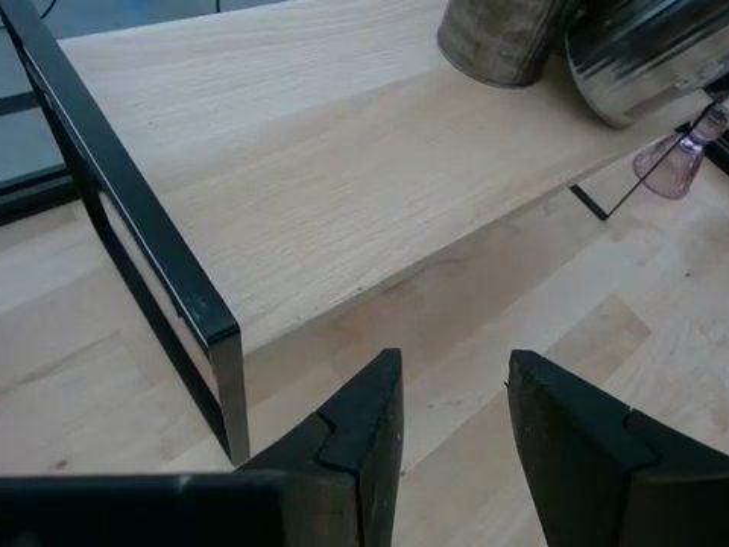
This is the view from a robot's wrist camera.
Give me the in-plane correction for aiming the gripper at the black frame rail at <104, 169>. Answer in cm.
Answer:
left: 11.9 cm and up: 3.3 cm
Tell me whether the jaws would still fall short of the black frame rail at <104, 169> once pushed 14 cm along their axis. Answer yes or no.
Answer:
no
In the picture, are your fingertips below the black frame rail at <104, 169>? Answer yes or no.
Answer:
yes
